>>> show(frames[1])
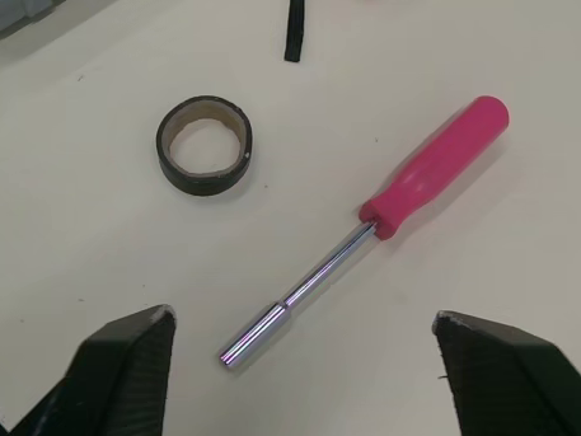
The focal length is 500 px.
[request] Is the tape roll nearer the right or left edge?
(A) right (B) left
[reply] B
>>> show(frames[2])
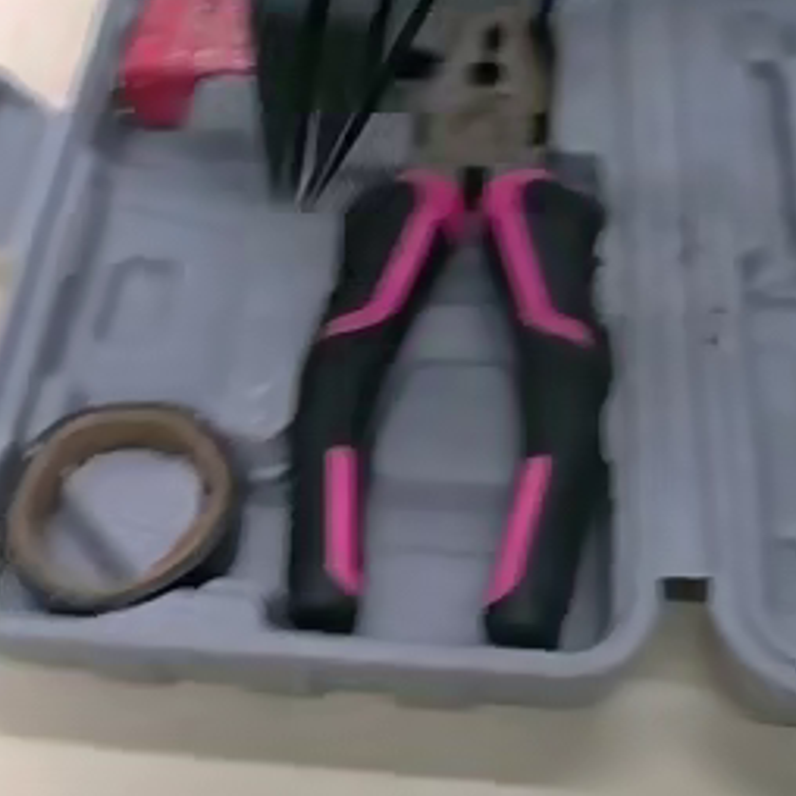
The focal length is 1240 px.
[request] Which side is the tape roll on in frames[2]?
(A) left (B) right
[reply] A
